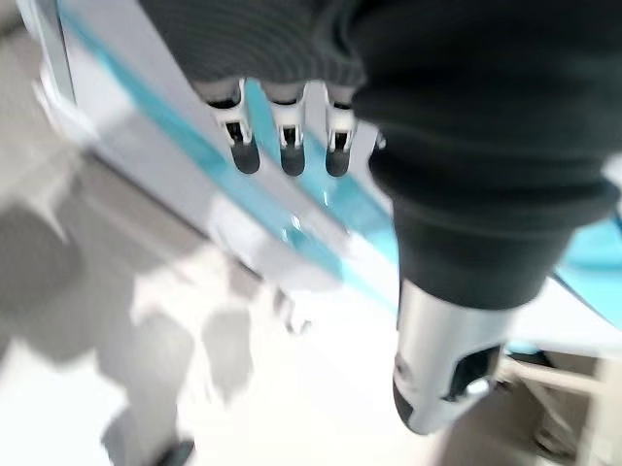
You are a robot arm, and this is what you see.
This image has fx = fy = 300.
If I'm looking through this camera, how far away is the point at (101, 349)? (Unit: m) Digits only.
0.565
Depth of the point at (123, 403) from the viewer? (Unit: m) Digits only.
0.577
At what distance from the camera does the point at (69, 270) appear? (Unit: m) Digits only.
0.546
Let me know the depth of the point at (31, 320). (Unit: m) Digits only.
0.516
